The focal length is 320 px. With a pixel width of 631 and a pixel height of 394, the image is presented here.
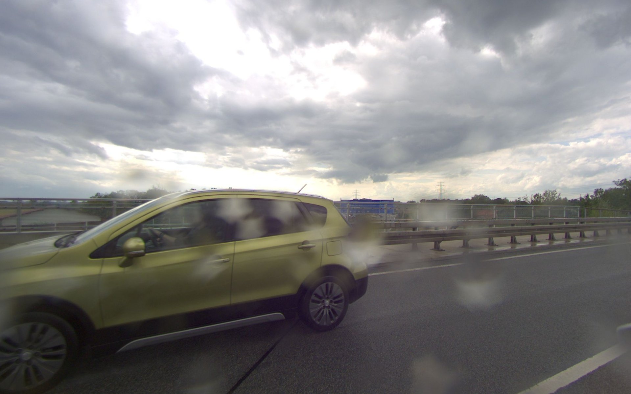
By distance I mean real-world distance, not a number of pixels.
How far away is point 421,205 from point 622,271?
23.2 feet

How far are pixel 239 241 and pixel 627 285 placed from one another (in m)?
7.09

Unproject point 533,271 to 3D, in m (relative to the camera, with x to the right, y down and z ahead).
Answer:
(4.66, 1.50, 7.01)

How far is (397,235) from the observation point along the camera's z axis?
4.20 m

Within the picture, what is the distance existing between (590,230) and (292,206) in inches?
676

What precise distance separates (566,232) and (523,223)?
525 centimetres

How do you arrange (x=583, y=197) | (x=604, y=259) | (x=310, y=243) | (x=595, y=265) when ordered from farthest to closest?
(x=583, y=197)
(x=604, y=259)
(x=595, y=265)
(x=310, y=243)

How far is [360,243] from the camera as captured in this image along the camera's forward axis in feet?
12.9

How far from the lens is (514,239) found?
11460 mm

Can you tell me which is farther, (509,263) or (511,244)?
(511,244)

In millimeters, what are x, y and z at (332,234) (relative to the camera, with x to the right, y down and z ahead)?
(169, 397, 3747)

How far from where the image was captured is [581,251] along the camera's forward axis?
9.91 metres

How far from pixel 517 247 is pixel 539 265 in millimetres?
3071

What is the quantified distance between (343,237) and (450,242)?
8105mm

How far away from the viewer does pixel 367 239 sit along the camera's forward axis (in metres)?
3.94

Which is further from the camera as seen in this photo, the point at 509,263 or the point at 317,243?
the point at 509,263

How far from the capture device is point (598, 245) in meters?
11.1

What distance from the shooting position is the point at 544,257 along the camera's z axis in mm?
8598

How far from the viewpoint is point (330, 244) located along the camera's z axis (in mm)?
3659

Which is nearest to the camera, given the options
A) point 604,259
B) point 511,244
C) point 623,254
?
point 604,259

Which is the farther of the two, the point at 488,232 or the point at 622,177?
the point at 622,177

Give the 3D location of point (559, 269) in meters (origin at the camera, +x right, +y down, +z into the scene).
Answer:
(5.37, 1.49, 7.19)

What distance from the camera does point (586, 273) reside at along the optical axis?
696cm
